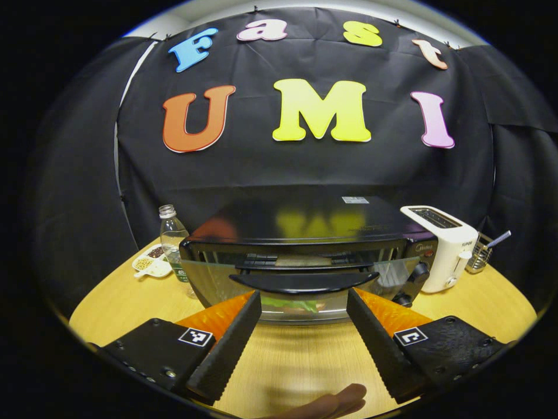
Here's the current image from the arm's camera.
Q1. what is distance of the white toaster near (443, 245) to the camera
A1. 8.5 inches or so.

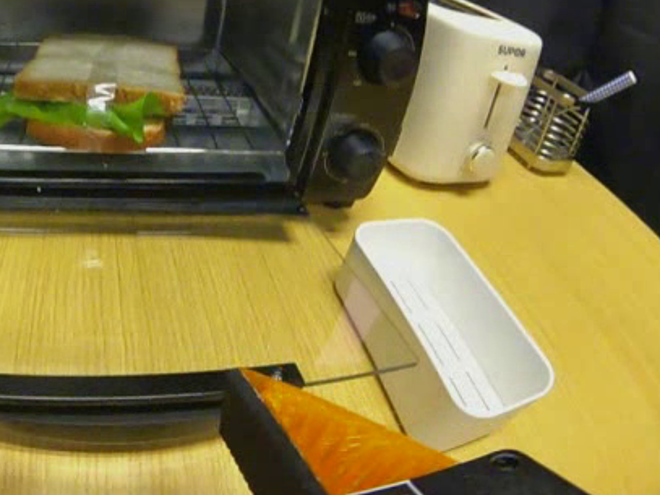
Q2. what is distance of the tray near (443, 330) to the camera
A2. 12.2 inches or so.

